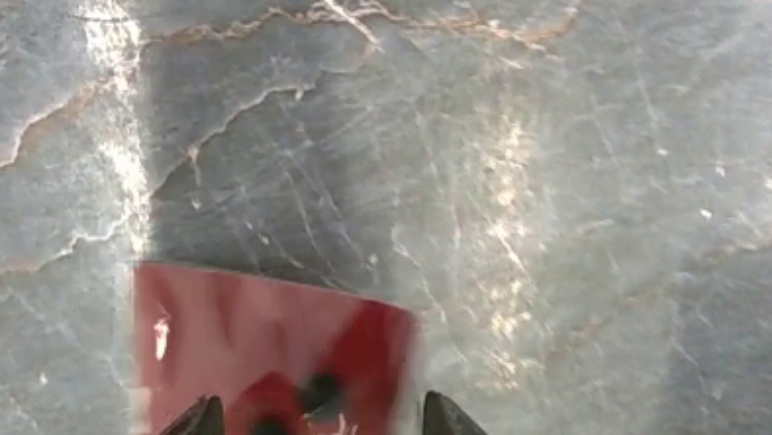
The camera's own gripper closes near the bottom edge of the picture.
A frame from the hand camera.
(1) Lateral offset, tool tip to the red packet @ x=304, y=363? Measure in centimeters. Answer in JSON. Positive means right.
Solution: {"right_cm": -0.3}
(2) How far ahead along the tool axis is the red packet from the TCP? Measure in centimeters. Answer in JSON.
Solution: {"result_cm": 1.4}
